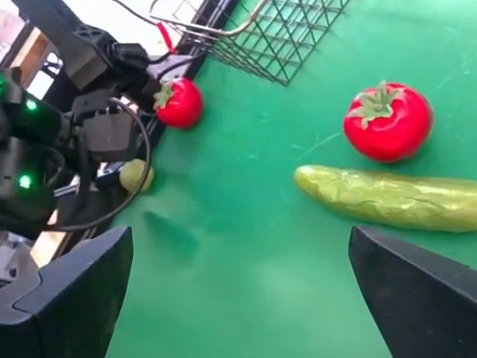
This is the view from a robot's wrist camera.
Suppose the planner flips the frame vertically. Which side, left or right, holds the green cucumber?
right
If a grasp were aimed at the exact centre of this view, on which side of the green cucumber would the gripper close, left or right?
left
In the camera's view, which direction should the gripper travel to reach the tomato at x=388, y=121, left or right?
right
